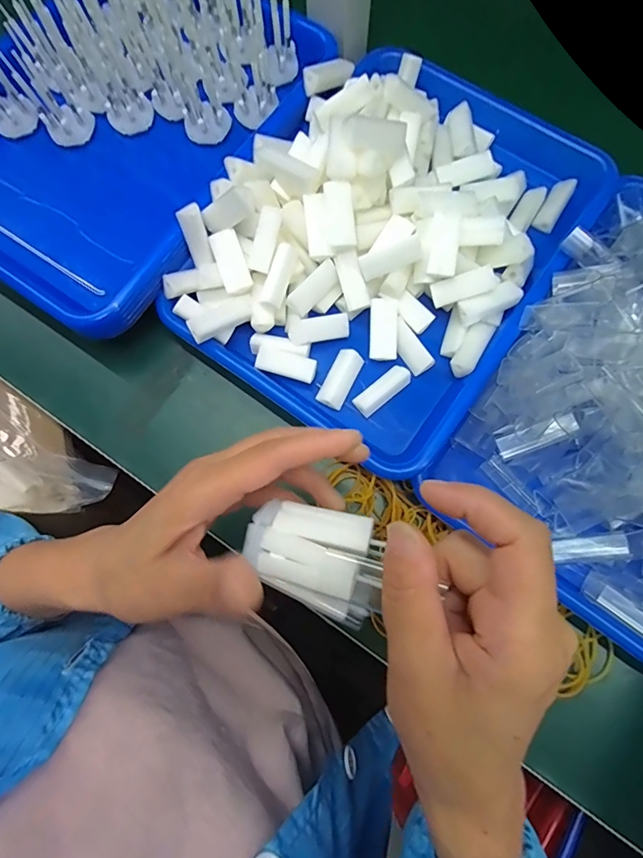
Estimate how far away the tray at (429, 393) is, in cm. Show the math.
Opposite edges: (490, 95), (281, 409)
Real span ≈ 29.5 cm
Span in the image = √((490 − 281)² + (409 − 95)²) = 377 px
Focal length ≈ 440 px
Depth = focal length × real span / span in the image = 440 × 29.5 / 377 = 34.4 cm
